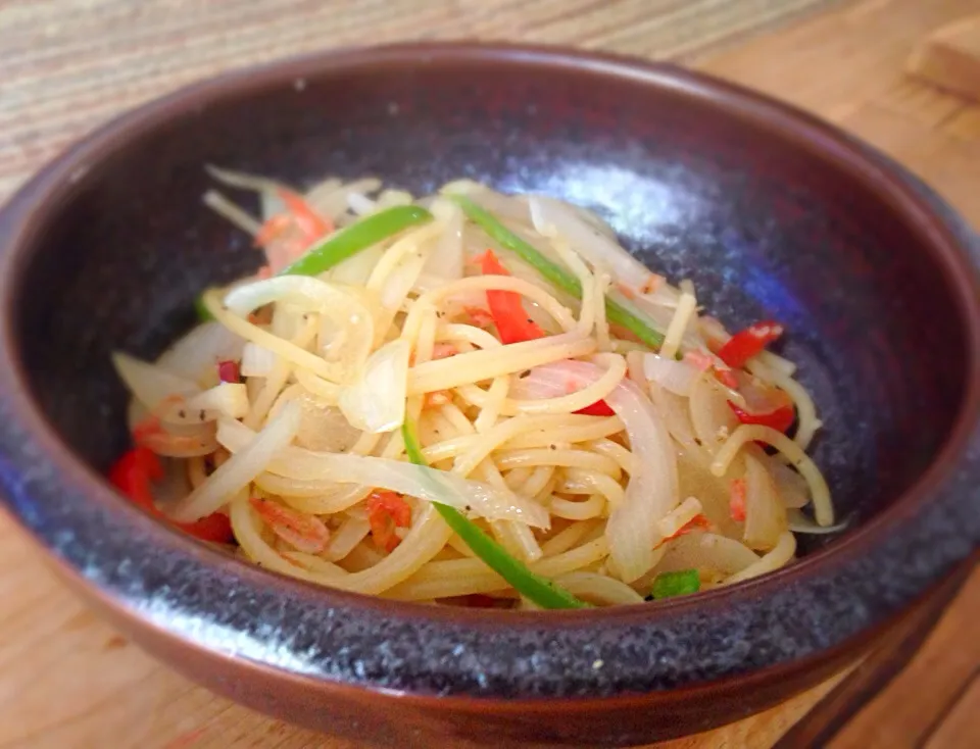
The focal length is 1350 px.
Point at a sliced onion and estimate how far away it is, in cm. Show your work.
Position in the image: (392, 480)
Opposite edges: (217, 437), (548, 516)
Size in the image = sqrt((548 - 217)**2 + (516 - 437)**2) = 340 px
Real size ~ 5.9 cm
Distance = focal length * real size / size in the image = 1350 * 5.9 / 340 = 23.4 cm
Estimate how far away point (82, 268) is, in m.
0.265
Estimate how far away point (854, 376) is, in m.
0.277
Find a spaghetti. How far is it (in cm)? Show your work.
Position in the image: (470, 409)
Opposite edges: (117, 353), (812, 460)
Size in the image = sqrt((812 - 117)**2 + (460 - 353)**2) = 703 px
Real size ~ 13.2 cm
Distance = focal length * real size / size in the image = 1350 * 13.2 / 703 = 25.3 cm
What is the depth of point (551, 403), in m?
0.249
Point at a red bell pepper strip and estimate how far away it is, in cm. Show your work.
Position in the image: (520, 321)
Opposite edges: (479, 258), (595, 415)
Size in the image = sqrt((595 - 479)**2 + (415 - 258)**2) = 195 px
Real size ~ 3.8 cm
Distance = focal length * real size / size in the image = 1350 * 3.8 / 195 = 26.3 cm
